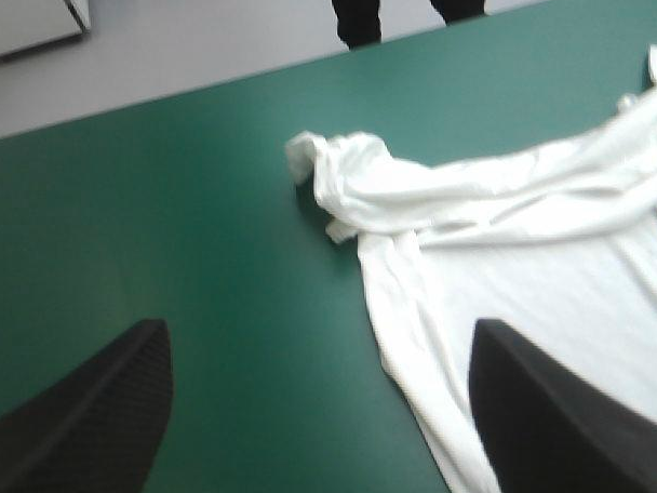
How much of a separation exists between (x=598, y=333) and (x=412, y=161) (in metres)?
0.244

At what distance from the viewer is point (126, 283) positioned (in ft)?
1.805

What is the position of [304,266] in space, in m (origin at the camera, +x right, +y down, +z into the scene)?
(-0.024, 0.020, 0.536)

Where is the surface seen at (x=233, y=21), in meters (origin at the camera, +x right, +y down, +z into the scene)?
(-0.370, -0.884, 2.049)

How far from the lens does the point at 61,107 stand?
192.4cm

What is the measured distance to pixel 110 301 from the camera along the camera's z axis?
543 millimetres

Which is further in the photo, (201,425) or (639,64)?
(639,64)

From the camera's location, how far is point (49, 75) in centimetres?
201.7

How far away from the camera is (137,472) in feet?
0.342

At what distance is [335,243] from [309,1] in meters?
1.787

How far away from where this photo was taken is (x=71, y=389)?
87 millimetres

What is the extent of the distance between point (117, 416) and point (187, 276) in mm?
466

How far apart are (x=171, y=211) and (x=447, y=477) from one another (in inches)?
14.95

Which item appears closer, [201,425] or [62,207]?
[201,425]

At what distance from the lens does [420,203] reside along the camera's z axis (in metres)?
0.530

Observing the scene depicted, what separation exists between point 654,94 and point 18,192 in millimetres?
720

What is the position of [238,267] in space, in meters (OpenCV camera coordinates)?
(-0.092, 0.021, 0.545)

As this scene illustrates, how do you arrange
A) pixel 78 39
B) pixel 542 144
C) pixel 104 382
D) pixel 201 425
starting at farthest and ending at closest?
pixel 78 39 → pixel 542 144 → pixel 201 425 → pixel 104 382

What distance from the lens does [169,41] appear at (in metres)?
2.036

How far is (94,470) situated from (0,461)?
0.067ft

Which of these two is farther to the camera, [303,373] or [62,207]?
[62,207]

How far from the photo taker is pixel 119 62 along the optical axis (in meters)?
2.010

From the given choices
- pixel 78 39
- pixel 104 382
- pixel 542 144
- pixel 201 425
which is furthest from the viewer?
pixel 78 39
